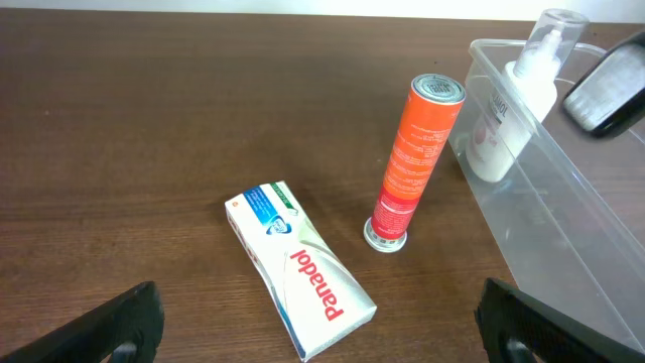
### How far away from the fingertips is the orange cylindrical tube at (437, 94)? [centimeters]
11.6

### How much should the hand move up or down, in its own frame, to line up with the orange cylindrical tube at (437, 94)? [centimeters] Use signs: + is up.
4.0

